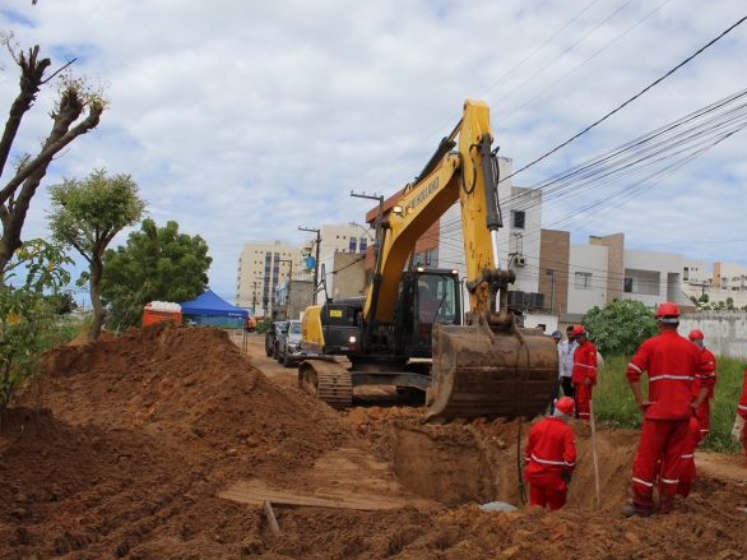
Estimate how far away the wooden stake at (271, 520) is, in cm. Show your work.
Opposite edges: (266, 500), (276, 536)
Real span ~ 26.8 cm
Apparent span = sqrt((276 - 266)**2 + (536 - 500)**2) = 37 px
Focal length ~ 750 px
Distance from the camera = focal length * real span / apparent span = 750 * 26.8 / 37 = 543.2 cm
